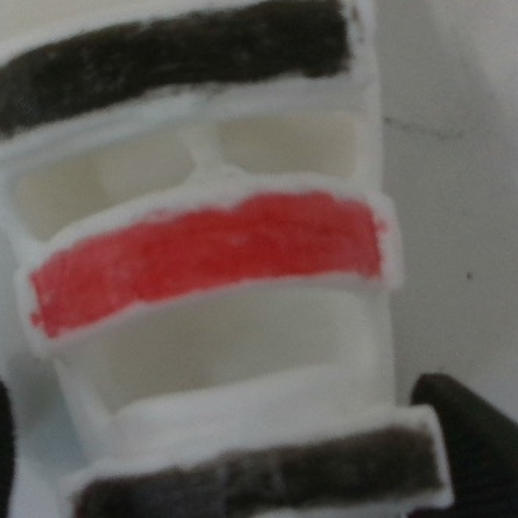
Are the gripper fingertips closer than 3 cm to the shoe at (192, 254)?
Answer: Nope.
